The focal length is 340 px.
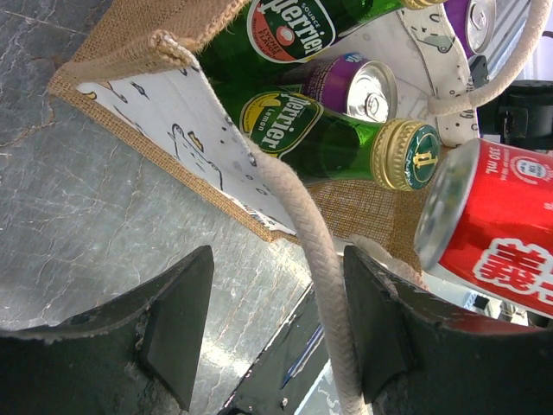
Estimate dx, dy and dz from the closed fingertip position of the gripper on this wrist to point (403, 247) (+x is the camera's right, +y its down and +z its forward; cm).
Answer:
(8.4, 0.8, 7.7)

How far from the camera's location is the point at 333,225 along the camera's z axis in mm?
274

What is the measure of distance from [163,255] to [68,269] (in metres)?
0.07

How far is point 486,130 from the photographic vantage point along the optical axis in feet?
1.57

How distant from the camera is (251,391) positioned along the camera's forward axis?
36.7 cm

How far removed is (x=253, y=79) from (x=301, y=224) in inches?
4.99

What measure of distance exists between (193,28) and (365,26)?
15.6 cm

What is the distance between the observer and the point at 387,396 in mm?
86

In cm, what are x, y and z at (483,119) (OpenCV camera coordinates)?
(28.5, -12.3, 47.2)

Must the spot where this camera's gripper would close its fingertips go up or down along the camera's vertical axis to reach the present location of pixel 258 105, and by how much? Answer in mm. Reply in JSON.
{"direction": "up", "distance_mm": 71}

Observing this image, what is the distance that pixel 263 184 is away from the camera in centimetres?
12.3

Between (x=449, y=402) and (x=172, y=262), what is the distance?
9.73 inches

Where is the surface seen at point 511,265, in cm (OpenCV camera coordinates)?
(8.6, 2.2, 12.5)

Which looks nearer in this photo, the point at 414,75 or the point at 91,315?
the point at 91,315

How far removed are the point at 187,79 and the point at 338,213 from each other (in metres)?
0.19

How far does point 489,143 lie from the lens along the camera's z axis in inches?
5.45

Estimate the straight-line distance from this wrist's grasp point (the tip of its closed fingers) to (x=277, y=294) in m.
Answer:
0.23

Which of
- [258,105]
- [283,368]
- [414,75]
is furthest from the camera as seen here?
[283,368]

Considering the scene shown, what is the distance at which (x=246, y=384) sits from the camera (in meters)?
0.36

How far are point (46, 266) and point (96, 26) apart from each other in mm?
157

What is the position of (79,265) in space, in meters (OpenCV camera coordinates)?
(-0.140, 0.041, 0.231)

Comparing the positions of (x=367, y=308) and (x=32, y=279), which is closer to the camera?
(x=367, y=308)

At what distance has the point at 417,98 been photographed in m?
0.24

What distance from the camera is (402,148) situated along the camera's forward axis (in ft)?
0.40

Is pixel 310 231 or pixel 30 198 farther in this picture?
pixel 30 198

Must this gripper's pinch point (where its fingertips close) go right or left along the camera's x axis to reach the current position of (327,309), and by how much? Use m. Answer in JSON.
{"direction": "right", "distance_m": 0.017}

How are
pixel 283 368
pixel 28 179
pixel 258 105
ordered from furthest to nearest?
pixel 283 368 > pixel 28 179 > pixel 258 105
